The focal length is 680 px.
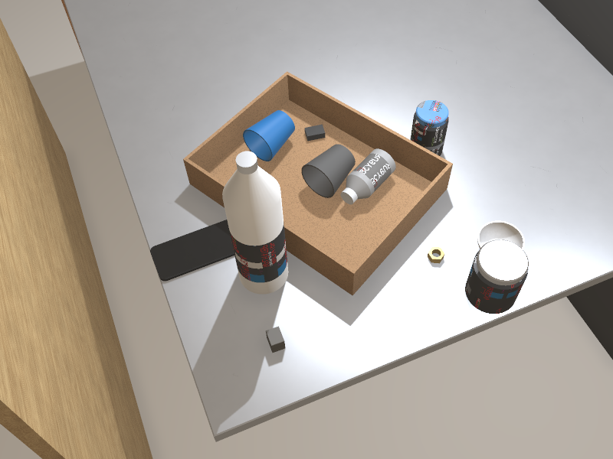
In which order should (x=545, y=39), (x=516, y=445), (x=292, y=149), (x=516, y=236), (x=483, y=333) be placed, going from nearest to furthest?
(x=516, y=236)
(x=292, y=149)
(x=545, y=39)
(x=516, y=445)
(x=483, y=333)

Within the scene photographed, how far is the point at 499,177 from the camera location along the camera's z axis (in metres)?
1.322

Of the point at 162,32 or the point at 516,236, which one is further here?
the point at 162,32

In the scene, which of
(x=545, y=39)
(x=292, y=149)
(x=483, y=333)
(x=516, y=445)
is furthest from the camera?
(x=483, y=333)

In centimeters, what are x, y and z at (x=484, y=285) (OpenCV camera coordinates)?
(28.6, 9.0, 109.3)

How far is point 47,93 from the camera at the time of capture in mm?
2489

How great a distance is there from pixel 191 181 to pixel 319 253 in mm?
326

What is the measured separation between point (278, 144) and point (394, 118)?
0.264m

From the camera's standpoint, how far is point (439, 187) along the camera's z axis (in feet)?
4.128

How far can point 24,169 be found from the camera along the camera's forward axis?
4.491 feet

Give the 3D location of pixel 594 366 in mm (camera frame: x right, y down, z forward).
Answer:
(778, 369, 1836)

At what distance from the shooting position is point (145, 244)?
210.0cm

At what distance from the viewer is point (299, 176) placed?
133.3cm

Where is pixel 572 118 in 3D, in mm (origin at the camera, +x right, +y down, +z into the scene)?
(550, -230, 1405)

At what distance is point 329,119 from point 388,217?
0.867ft

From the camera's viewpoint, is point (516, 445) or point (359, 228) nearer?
point (359, 228)

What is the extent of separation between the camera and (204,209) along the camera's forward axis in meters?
1.296

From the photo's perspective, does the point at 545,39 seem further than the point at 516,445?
No

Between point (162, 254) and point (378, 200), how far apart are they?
417 millimetres

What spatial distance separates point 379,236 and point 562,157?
414 mm

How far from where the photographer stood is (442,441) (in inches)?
68.17

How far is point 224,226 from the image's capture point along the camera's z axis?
126.4 centimetres

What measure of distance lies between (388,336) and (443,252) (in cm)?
18.9
